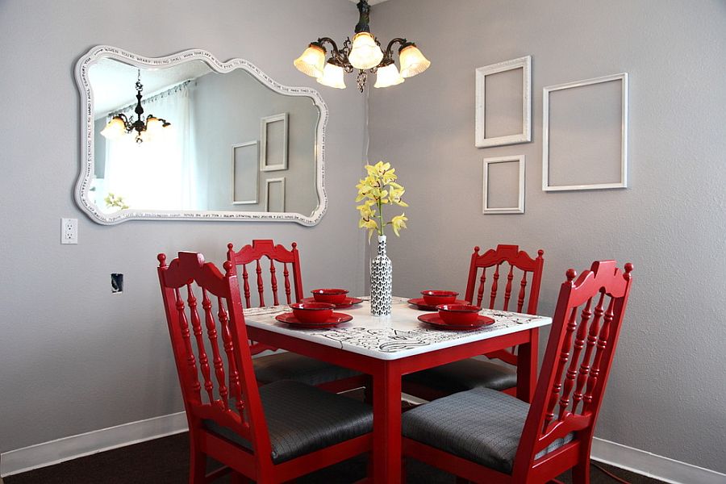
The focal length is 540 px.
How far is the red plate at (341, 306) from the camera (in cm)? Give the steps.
Endpoints: (301, 302), (362, 301)
Real span ≈ 26.6 cm
Apparent span = √((362 - 301)² + (302 - 301)²) = 61 px
Distance = focal length · real span / apparent span = 540 · 26.6 / 61 = 235.5 cm
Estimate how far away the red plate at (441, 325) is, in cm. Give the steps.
Endpoints: (418, 319), (494, 322)
Real span ≈ 27.4 cm
Apparent span = √((494 - 418)² + (322 - 319)²) = 76 px
Distance = focal length · real span / apparent span = 540 · 27.4 / 76 = 194.7 cm
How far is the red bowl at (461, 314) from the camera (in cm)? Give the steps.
Endpoints: (438, 314), (479, 314)
Real span ≈ 14.2 cm
Apparent span = 479 - 438 = 41 px
Distance = focal length · real span / apparent span = 540 · 14.2 / 41 = 187.0 cm
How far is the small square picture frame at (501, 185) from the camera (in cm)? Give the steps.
Endpoints: (503, 156), (503, 214)
Real span ≈ 31.6 cm
Apparent span = 214 - 156 = 58 px
Distance = focal length · real span / apparent span = 540 · 31.6 / 58 = 294.2 cm
